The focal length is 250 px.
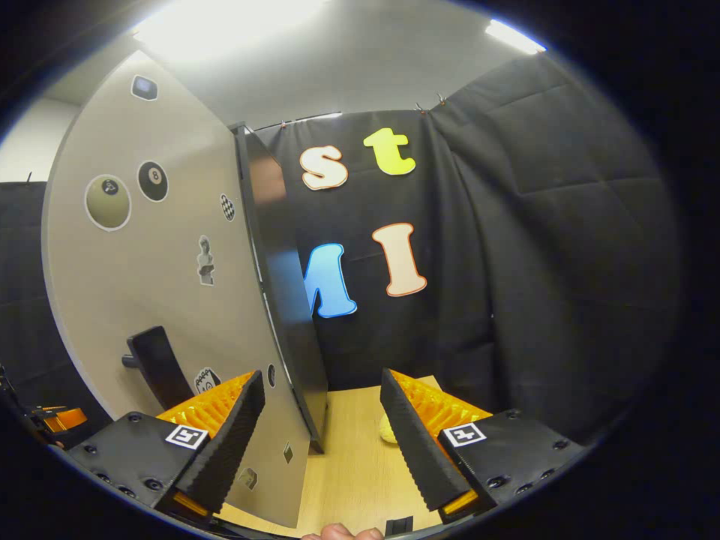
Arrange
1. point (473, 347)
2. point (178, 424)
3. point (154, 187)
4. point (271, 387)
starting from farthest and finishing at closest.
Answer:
point (473, 347), point (271, 387), point (154, 187), point (178, 424)

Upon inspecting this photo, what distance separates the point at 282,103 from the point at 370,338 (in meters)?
1.267

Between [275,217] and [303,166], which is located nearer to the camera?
[275,217]

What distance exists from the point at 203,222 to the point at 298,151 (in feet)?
2.475

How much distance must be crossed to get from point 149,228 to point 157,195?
4.2 centimetres

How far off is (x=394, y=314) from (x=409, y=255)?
0.253 m

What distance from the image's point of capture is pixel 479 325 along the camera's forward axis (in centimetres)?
79.6

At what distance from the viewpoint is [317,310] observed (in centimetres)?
77.9

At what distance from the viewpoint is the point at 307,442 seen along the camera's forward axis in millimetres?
376

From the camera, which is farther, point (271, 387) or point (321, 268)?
point (321, 268)

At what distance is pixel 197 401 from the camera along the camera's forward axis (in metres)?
0.080

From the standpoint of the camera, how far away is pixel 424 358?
2.907 ft

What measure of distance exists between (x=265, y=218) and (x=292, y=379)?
13.24 inches

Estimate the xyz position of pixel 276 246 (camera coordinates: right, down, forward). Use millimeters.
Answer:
(-159, -52, 433)

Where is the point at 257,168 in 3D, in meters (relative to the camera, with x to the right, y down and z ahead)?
(-0.189, -0.227, 0.392)

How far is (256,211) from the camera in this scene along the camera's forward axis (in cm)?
35.0

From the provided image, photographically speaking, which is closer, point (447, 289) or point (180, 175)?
point (180, 175)

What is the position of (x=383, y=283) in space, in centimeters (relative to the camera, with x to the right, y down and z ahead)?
(8.6, 5.3, 85.0)

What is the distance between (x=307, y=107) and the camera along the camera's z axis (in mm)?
866

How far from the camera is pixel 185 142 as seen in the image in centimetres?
19.1

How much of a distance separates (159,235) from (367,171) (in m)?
0.841

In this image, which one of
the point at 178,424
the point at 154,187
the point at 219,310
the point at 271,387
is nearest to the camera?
the point at 178,424

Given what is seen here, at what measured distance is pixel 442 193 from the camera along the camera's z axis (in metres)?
0.883
